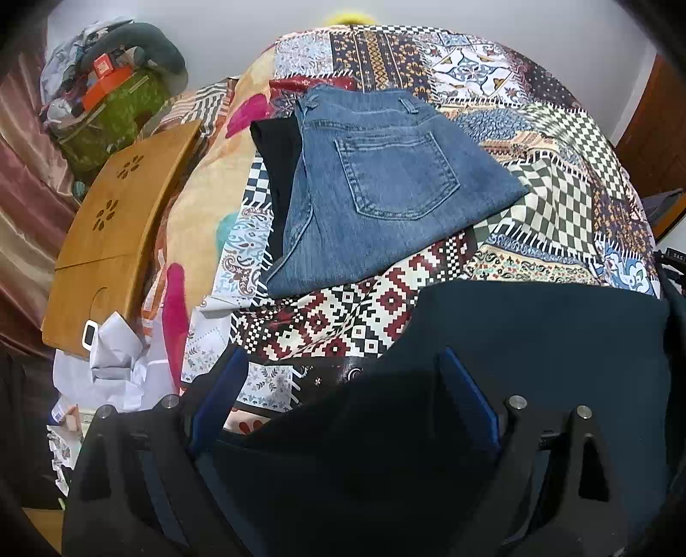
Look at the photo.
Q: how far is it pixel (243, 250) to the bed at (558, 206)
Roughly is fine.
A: Around 33 cm
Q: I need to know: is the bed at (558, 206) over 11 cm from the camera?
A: Yes
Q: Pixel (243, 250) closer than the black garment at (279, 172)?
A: Yes
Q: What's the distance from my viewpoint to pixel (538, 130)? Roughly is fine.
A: Around 24 cm
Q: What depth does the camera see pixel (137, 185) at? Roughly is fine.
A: Around 37 cm
